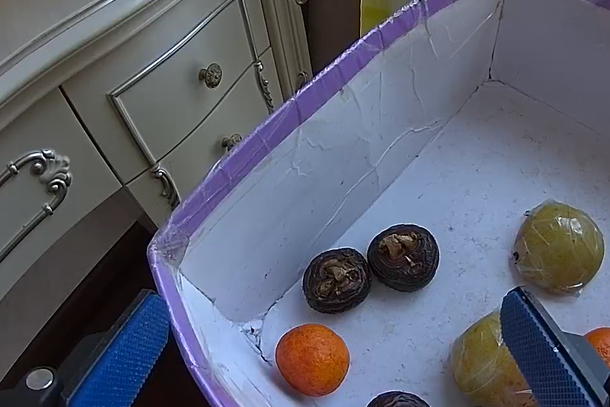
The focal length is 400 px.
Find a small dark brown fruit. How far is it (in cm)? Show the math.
Pixel: (338, 279)
Opposite edges: (302, 286), (370, 275)
Size in the image = sqrt((370 - 302)^2 + (286 - 275)^2) = 69 px
Actual size: about 3.9 cm
Depth = focal length * actual size / size in the image = 400 * 3.9 / 69 = 22.6 cm
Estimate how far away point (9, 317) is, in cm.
72.9
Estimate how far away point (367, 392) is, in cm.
19.8
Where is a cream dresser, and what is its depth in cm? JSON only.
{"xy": [127, 64], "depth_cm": 33.8}
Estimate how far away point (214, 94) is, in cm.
46.8
